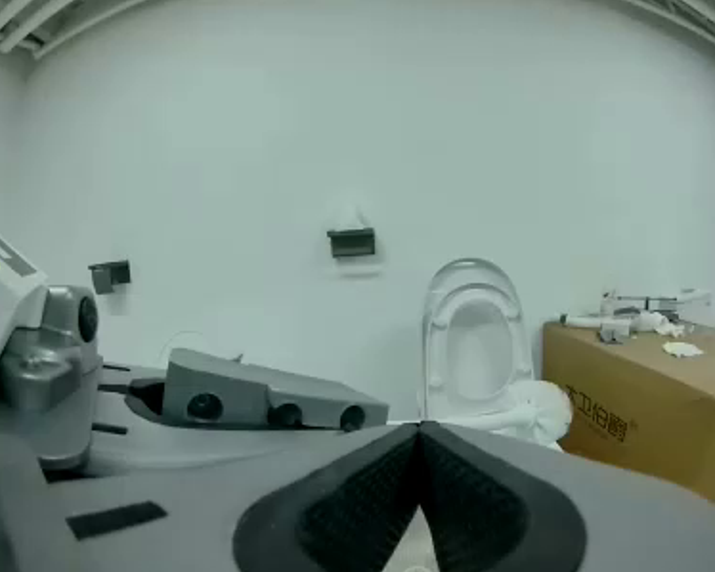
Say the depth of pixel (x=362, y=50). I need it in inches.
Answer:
42
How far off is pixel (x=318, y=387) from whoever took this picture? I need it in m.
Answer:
0.12
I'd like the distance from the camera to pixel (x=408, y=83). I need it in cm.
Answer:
106
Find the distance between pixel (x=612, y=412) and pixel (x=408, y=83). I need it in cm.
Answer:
148
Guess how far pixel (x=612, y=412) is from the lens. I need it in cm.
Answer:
66
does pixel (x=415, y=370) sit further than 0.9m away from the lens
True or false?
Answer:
true
